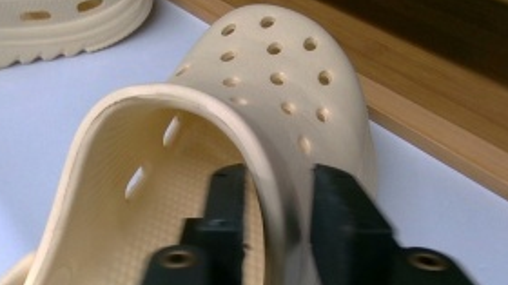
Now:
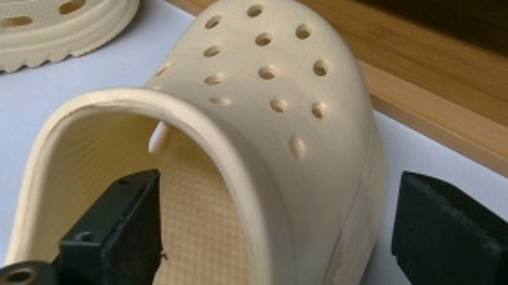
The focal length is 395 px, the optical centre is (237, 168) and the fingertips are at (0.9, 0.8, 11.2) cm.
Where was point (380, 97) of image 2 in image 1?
[375, 108]
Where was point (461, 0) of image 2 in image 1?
[452, 24]
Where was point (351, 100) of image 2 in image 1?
[350, 108]
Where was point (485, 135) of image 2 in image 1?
[467, 147]
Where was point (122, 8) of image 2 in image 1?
[136, 9]
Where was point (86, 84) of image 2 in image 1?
[98, 79]
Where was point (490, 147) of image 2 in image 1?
[471, 159]
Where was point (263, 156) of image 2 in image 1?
[277, 149]
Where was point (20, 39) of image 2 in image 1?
[37, 32]
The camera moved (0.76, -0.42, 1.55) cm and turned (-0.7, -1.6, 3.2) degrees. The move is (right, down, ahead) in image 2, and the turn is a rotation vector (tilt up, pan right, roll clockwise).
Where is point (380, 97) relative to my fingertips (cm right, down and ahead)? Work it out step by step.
In image 1: (375, 108)
Lens distortion: small
Corrected for the turn = (375, 108) rotated by (0.7, 1.6, -3.2) degrees = (384, 94)
Parallax in x = 384 - 380 = 4 px, too small to triangulate
Depth: about 21.2 cm
Right of the camera = (x - centre x) * depth / focal length = (380 - 237) * 21.2 / 395 = 7.7 cm
Down from the camera = (y - centre y) * depth / focal length = (97 - 168) * 21.2 / 395 = -3.8 cm
From the fingertips = (right, down, depth) - fingertips = (7.7, -3.8, 21.2) - (0.9, 0.8, 11.2) = (6.8, -4.6, 10.0) cm
If I closed now, would that point be between the fingertips? no
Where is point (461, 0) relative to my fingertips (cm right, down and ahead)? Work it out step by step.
In image 1: (452, 24)
Lens distortion: small
Corrected for the turn = (452, 24) rotated by (0.7, 1.6, -3.2) degrees = (459, 4)
Parallax in y = 4 - 0 = 4 px, too small to triangulate
Depth: about 26.0 cm
Right of the camera: about 14.9 cm
Down from the camera: about -11.2 cm
From the fingertips = (right, down, depth) - fingertips = (14.9, -11.2, 26.0) - (0.9, 0.8, 11.2) = (14.0, -12.0, 14.8) cm
If I closed now, would that point be between the fingertips? no
